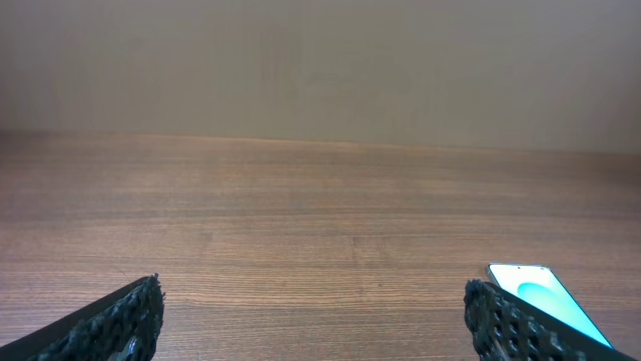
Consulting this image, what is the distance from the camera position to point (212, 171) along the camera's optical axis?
0.505m

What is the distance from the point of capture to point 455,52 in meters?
0.559

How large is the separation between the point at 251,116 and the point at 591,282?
0.543 metres

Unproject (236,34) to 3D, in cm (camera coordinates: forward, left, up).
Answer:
(52.8, 13.8, 24.1)

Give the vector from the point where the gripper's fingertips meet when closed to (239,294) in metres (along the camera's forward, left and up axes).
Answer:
(0.212, 0.076, -0.073)

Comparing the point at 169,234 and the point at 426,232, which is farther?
the point at 426,232

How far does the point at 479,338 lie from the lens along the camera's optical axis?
9.3 centimetres

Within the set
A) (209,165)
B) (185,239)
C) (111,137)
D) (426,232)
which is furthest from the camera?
(111,137)

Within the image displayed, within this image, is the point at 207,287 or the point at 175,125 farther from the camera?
the point at 175,125

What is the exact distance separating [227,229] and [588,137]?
732mm

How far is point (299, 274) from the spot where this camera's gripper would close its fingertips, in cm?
24.9

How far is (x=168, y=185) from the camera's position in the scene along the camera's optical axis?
18.32 inches

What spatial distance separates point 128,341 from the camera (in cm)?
8.1

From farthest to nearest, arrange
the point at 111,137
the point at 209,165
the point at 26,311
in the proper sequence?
the point at 111,137 → the point at 209,165 → the point at 26,311

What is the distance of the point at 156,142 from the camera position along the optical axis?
0.579 meters

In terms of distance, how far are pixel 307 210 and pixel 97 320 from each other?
0.367 m

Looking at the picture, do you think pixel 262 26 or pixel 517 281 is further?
pixel 262 26

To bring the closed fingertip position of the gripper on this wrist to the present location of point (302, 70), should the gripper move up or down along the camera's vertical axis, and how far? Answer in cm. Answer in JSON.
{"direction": "up", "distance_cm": 22.7}

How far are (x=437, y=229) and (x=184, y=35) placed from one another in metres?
0.488

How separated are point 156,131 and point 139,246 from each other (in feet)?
1.049

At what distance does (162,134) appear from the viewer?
610mm

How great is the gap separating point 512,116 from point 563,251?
12.76 inches

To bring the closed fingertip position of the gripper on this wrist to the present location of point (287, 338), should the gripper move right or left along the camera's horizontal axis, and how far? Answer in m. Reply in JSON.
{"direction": "left", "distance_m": 0.027}

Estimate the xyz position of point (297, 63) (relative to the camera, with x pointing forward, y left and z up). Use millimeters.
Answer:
(556, 40, 203)

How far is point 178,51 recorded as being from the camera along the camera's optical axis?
53.7cm

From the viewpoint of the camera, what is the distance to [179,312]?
28.6cm

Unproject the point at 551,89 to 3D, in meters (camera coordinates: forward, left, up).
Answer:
(0.604, -0.433, 0.173)
